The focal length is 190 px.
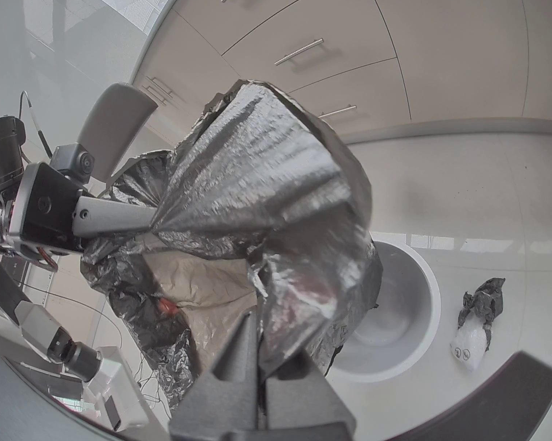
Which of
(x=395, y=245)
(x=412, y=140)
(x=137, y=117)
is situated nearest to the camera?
(x=395, y=245)

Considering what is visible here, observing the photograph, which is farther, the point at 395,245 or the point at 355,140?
the point at 355,140

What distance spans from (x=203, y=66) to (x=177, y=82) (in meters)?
0.17

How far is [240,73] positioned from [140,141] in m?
0.81

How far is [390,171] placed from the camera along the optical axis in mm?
585

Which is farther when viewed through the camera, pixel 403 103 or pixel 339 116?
pixel 339 116

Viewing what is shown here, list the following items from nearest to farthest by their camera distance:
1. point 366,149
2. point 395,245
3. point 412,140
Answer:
point 395,245
point 412,140
point 366,149

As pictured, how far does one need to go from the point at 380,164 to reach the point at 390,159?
0.04 metres

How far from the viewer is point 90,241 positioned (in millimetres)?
93

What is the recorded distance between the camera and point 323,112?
1.877 ft

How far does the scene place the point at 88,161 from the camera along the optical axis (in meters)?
0.11

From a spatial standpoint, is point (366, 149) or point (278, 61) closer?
point (278, 61)

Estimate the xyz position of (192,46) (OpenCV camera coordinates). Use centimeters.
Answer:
(-25.4, -55.8, 41.8)

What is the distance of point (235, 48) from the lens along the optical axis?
1.364ft

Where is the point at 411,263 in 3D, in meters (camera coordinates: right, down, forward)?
(0.218, 0.071, 0.266)

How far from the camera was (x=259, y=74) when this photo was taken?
19.40 inches

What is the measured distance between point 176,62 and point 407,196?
2.975 feet

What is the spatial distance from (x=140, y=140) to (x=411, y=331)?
1464 mm

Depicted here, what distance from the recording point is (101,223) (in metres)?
0.09

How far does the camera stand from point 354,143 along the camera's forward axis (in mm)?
726

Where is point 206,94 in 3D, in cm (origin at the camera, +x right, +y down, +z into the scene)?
(-26.6, -49.9, 61.3)

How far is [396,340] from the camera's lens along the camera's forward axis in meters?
0.37

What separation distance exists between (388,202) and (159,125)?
1184 millimetres
